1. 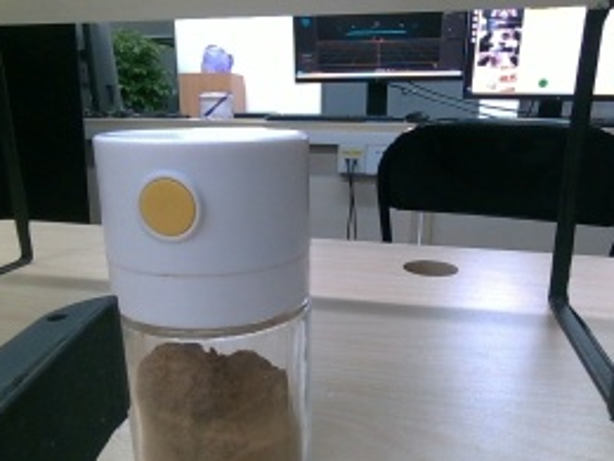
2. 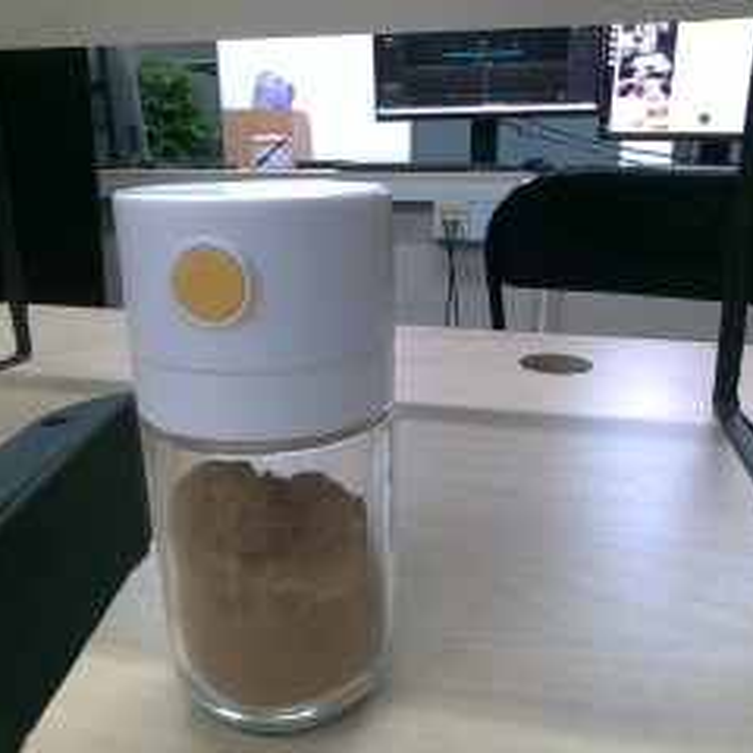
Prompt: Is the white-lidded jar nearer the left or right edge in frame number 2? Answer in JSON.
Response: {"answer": "left"}

